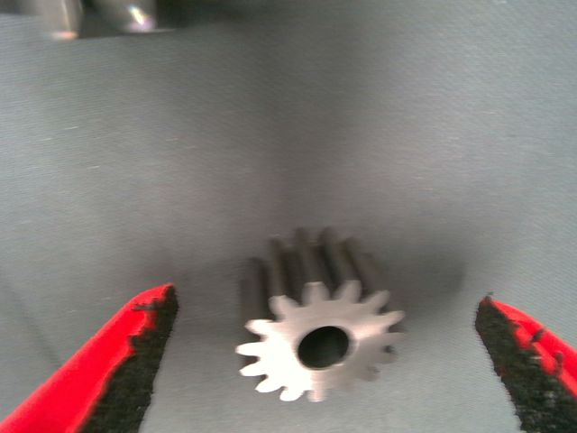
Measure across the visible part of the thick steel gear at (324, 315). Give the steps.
Physical size ≈ 3.9 cm
Endpoints: (244, 315), (403, 315)
Size in the image = 403 - 244 = 159 px
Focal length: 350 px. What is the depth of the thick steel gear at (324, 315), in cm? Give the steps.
Distance from the camera = focal length × physical size / size in the image = 350 × 3.9 / 159 = 8.6 cm
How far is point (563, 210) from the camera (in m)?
0.11
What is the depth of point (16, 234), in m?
0.09
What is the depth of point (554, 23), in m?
0.08
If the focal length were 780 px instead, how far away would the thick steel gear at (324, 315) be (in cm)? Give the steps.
Distance from the camera = focal length × physical size / size in the image = 780 × 3.9 / 159 = 19.1 cm
